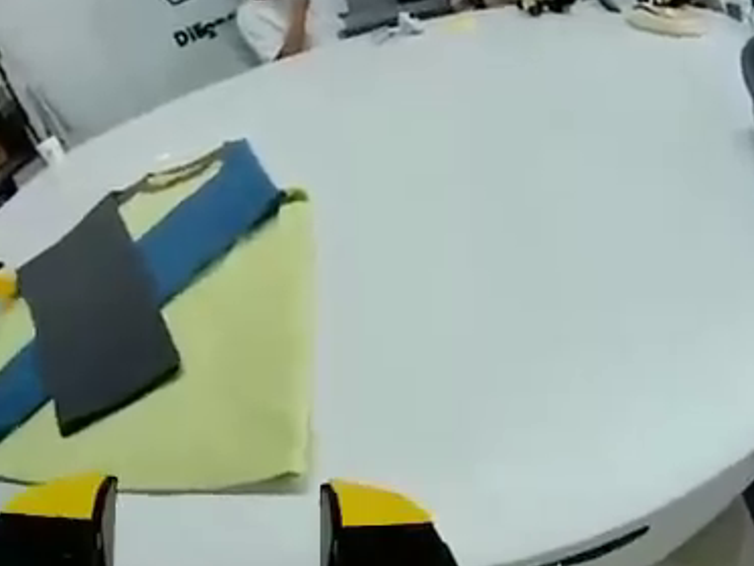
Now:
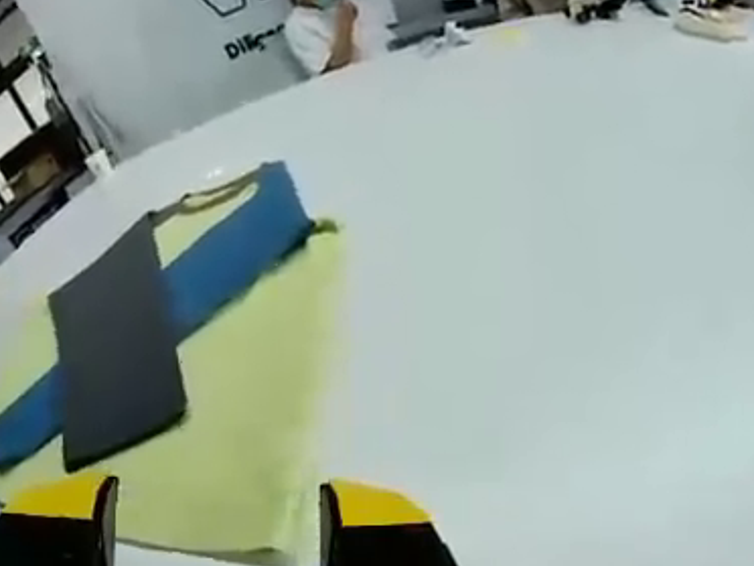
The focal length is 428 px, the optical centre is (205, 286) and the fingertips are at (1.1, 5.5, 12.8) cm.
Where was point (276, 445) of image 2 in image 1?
[267, 395]
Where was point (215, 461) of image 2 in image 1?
[211, 411]
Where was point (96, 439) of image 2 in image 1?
[90, 400]
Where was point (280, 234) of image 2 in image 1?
[251, 205]
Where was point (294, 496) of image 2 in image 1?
[290, 437]
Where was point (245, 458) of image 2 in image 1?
[238, 407]
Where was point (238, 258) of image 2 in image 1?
[210, 228]
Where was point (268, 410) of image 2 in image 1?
[256, 366]
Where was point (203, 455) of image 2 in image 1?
[199, 406]
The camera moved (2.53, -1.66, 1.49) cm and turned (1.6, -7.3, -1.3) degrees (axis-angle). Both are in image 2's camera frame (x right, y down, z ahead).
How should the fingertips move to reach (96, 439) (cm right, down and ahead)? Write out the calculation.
In image 1: (90, 400)
Lens distortion: small
Corrected for the turn = (90, 400) rotated by (-1.6, 7.3, 1.3) degrees = (144, 408)
Shift in x = 144 − 96 = 48 px
Pixels from centre = 144 − 205 = -61 px
Depth = (focal length × move right − pixels from centre × move ahead) ÷ shift = (428 × 2.53 − (-61) × 1.49) ÷ 48 = (1082.84 − (-90.89)) ÷ 48 = 1173.73 ÷ 48 = 24.5 cm
Right of the camera ≈ -6.7 cm
Down from the camera ≈ 9.3 cm
From the fingertips = (right, down, depth) − fingertips = (-6.7, 9.3, 24.5) − (1.1, 5.5, 12.8) = (-7.8, 3.8, 11.7) cm
Would closing now pinch that exact spot? no
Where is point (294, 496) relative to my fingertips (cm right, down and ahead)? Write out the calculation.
In image 1: (290, 437)
Lens distortion: too large to triangulate
Depth by eye ≈ 15.7 cm
Right of the camera ≈ 3.6 cm
Down from the camera ≈ 8.5 cm
From the fingertips = (right, down, depth) − fingertips = (3.6, 8.5, 15.7) − (1.1, 5.5, 12.8) = (2.5, 3.0, 2.9) cm
Would closing now pinch that exact spot? no
